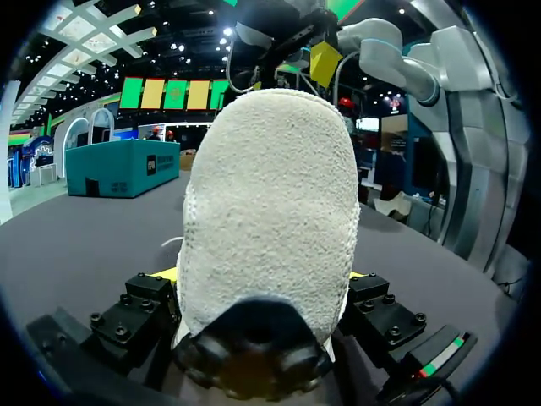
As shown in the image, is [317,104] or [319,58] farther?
[319,58]

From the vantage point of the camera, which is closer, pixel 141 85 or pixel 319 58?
pixel 319 58

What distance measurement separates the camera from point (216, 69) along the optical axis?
4327 mm

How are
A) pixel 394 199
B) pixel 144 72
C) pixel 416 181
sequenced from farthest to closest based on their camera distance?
pixel 144 72 > pixel 394 199 > pixel 416 181

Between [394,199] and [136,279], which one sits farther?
[394,199]

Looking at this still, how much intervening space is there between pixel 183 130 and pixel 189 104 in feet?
3.057

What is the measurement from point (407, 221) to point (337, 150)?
1274 millimetres

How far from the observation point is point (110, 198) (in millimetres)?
323

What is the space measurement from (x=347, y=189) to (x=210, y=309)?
65mm

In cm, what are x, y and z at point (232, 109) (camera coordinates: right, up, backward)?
(-1.2, 3.5, -6.1)

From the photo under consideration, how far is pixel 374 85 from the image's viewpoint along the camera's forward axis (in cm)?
354.7

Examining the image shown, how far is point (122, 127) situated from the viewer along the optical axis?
3733 millimetres

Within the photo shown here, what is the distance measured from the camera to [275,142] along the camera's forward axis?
0.058 m

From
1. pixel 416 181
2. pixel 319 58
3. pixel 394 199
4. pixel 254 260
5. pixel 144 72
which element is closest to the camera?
pixel 254 260

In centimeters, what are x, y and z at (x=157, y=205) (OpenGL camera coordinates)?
(-21.4, -0.7, -31.3)

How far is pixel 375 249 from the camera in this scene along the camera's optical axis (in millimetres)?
208

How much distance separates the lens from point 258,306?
4.9cm

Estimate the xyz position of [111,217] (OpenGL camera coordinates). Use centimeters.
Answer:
(-26.7, -2.7, -22.5)

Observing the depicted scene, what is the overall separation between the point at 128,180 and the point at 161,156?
0.615 ft

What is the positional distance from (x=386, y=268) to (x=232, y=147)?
0.205 meters

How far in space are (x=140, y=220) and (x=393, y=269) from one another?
1.186ft

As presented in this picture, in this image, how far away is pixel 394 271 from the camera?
154 millimetres

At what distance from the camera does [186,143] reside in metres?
4.368
